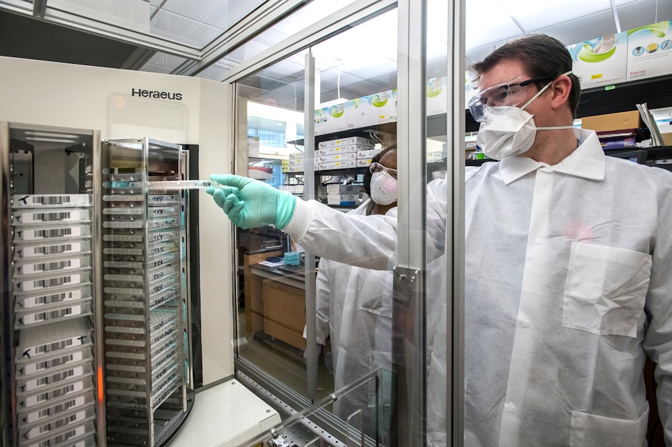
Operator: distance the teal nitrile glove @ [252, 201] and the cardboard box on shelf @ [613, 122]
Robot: 54.4 in
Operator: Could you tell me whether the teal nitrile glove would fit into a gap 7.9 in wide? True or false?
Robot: true
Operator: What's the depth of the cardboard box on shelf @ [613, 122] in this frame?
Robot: 56.6 in
